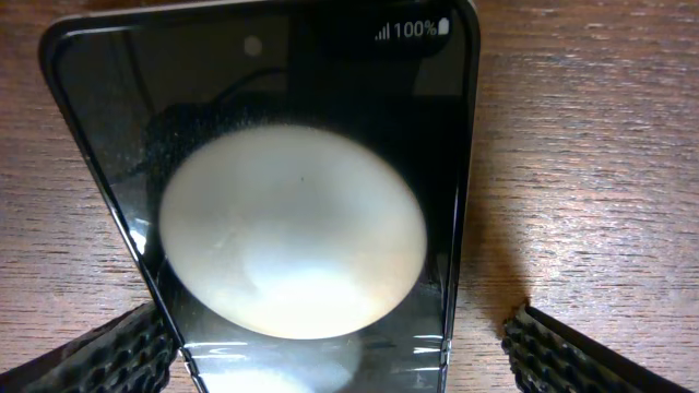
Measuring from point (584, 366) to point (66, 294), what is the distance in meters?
0.125

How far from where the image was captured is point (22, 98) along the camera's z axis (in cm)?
6.9

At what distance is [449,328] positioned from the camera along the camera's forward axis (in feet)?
0.296

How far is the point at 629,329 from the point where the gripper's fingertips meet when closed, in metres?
0.079

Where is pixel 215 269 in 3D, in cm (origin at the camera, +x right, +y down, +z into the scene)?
(-2.7, 1.4, 7.1)

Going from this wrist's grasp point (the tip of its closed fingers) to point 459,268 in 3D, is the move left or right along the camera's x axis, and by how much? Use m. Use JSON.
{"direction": "right", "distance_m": 0.026}

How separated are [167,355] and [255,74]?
2.93 inches

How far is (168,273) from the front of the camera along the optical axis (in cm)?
7.6

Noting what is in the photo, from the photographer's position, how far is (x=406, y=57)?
0.058 meters

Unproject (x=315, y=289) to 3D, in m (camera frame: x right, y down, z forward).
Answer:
(-0.007, 0.019, 0.072)

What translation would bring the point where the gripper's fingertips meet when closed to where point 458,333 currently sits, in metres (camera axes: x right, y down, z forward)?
(0.031, 0.005, 0.004)

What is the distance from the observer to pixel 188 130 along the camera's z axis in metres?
0.062

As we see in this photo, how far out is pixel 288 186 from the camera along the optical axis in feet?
0.208

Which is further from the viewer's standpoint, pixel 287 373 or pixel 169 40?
pixel 287 373

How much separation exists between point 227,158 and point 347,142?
21 millimetres

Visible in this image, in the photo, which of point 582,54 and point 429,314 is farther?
point 429,314

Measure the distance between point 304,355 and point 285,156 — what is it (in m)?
0.055

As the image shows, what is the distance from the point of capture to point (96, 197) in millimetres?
79

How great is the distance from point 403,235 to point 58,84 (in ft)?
0.219

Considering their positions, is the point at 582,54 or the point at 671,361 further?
the point at 671,361

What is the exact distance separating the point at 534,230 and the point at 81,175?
0.102m

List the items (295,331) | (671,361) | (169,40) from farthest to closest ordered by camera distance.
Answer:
1. (671,361)
2. (295,331)
3. (169,40)

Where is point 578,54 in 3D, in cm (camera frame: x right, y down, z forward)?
(4.1, -2.6, 6.3)

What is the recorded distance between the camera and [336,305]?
0.242ft

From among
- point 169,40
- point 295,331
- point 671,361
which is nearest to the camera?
point 169,40

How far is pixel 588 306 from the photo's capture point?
0.093 meters
